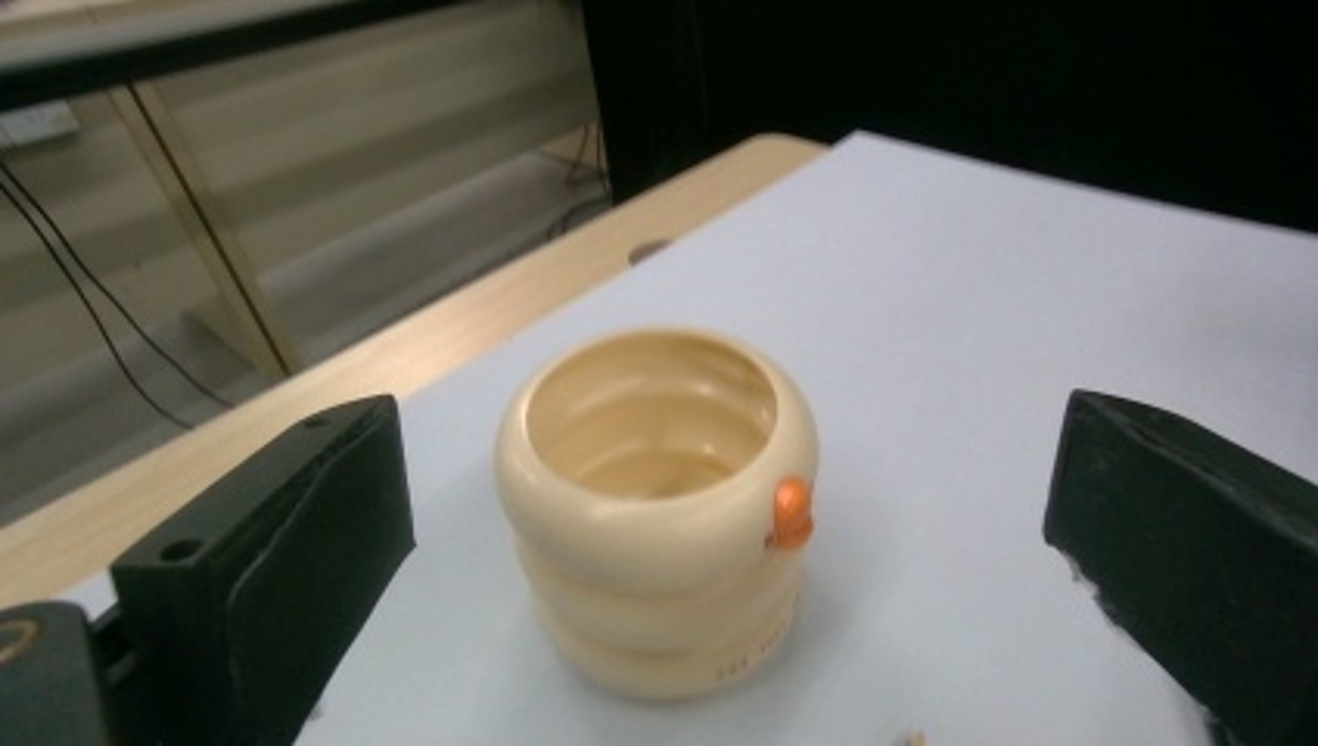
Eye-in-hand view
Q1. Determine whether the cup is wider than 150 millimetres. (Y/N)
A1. N

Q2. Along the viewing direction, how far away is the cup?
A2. ~267 millimetres

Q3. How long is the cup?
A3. ~125 millimetres

